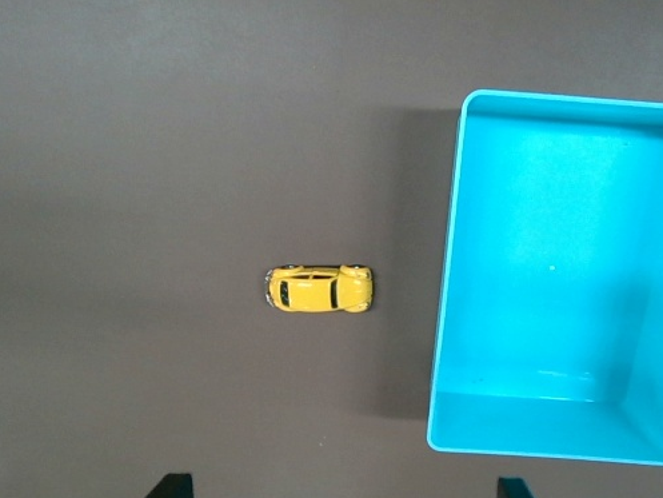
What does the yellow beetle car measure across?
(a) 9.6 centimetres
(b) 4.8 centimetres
b
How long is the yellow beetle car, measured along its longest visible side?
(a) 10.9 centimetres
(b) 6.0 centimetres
a
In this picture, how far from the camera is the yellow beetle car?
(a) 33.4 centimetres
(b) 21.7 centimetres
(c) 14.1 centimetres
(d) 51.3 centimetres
d
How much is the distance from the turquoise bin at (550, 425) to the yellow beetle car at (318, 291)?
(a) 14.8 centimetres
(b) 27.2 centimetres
b
